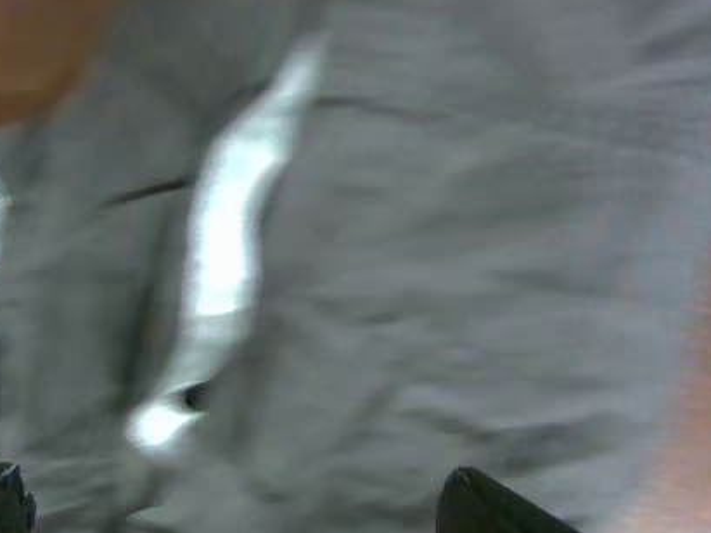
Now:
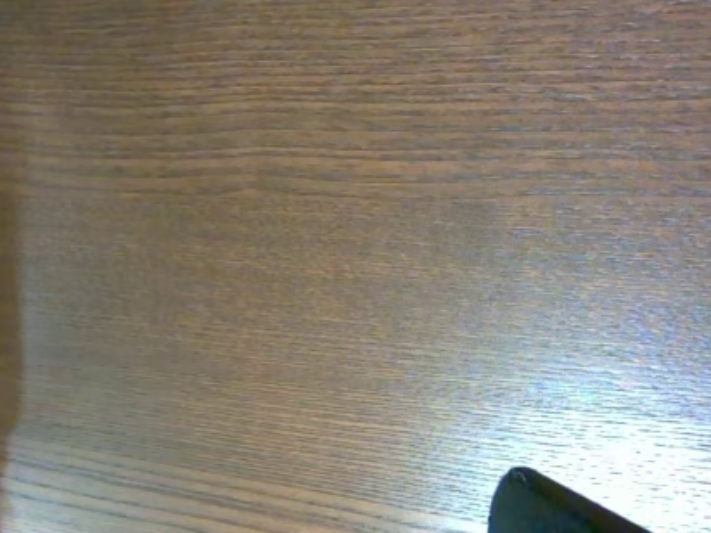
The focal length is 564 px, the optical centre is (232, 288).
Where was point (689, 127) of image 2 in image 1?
out of view
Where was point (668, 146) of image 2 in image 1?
out of view
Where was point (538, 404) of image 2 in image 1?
out of view
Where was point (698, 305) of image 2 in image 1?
out of view
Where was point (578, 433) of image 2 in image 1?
out of view
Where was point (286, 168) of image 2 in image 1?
out of view
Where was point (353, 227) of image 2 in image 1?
out of view
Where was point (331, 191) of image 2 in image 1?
out of view
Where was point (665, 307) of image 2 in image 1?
out of view
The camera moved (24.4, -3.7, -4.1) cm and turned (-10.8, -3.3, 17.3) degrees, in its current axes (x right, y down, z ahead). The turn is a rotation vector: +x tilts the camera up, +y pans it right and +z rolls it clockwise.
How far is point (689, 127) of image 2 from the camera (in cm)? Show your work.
In image 1: out of view, so can't triangulate
Depth ≈ 19.0 cm
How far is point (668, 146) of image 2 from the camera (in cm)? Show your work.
In image 1: out of view, so can't triangulate
Depth ≈ 19.3 cm
